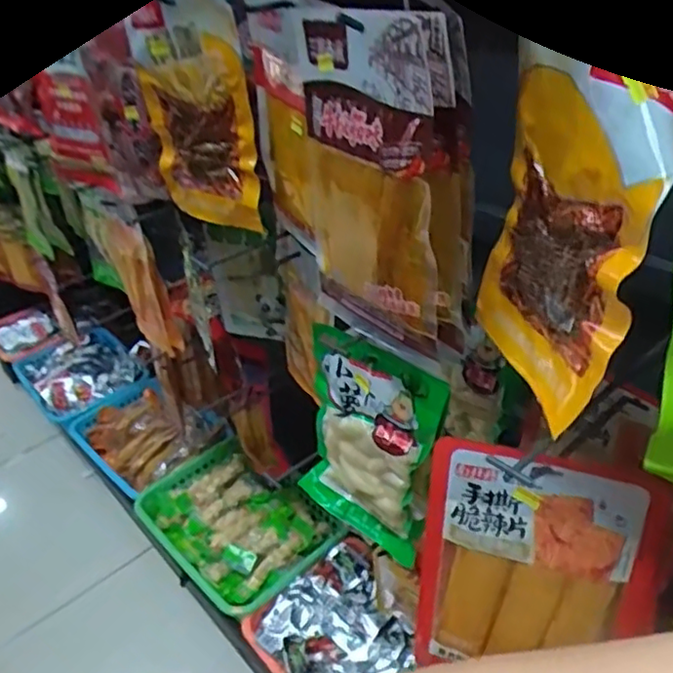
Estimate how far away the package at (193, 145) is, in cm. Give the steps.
Endpoints: (205, 33), (252, 231)
True size ≈ 22.1 cm
Apparent size = √((252 − 205)² + (231 − 33)²) = 204 px
Focal length ≈ 640 px
Depth = focal length × true size / apparent size = 640 × 22.1 / 204 = 69.3 cm
